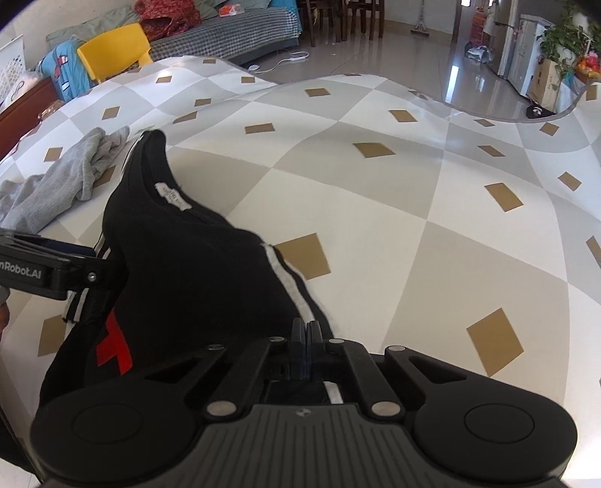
**Question:** How far does the camera sit from the grey-and-white diamond-checked cloth seen at [412, 210]? Tell me briefly.
**Answer:** Roughly 25.4cm from the viewpoint.

**Question:** How far from the camera would you say the point at [473, 97] is? Tell me briefly.
**Answer:** Around 131.4cm.

**Question:** From the camera, how far is the point at [420, 144]? Tell me briefly.
**Answer:** About 35.8cm.

